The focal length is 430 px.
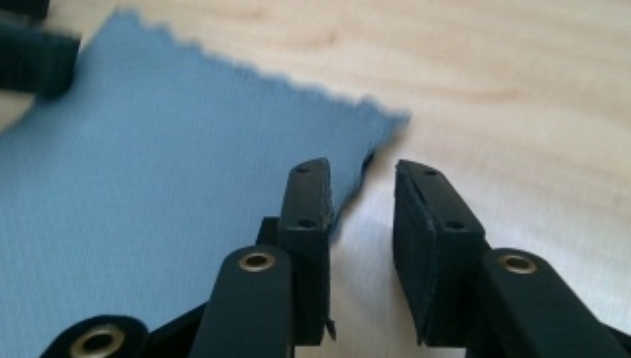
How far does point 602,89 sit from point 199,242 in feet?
0.435

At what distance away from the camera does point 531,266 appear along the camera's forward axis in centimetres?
6.5

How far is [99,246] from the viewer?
127mm

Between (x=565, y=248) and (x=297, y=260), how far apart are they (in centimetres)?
7.8

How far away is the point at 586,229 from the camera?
0.111m

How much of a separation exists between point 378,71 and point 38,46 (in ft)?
0.364

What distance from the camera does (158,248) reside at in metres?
0.125

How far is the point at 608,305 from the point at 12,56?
0.185 metres

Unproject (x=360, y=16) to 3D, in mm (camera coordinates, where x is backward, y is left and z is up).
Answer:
(-160, -17, 61)

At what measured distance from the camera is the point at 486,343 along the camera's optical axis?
0.064m

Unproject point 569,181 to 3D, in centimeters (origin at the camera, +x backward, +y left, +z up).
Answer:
(-11.8, -7.2, -0.1)

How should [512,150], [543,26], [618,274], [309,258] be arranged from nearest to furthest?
[309,258] → [618,274] → [512,150] → [543,26]

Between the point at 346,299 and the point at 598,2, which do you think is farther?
the point at 598,2

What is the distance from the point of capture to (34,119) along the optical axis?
0.510 feet

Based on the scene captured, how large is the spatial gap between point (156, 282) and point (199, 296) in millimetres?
16

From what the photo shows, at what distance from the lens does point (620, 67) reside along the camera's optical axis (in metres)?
0.135

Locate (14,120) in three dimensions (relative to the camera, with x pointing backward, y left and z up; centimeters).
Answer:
(-15.7, 10.8, 2.1)

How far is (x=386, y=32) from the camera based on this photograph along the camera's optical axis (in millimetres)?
155

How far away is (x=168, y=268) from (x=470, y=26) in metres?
0.129

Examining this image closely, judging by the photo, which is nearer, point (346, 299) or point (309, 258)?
point (309, 258)

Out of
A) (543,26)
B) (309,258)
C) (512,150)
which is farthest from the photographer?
(543,26)

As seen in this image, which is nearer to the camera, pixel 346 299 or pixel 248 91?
pixel 346 299

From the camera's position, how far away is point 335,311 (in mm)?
110
